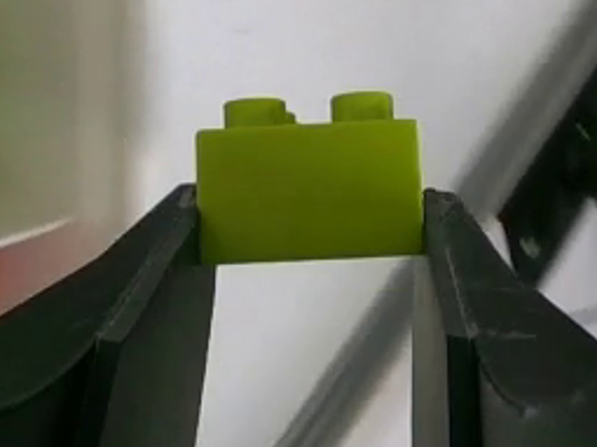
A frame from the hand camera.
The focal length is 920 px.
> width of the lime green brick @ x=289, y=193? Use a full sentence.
The span of the lime green brick @ x=289, y=193 from edge to edge is 0.019 meters.
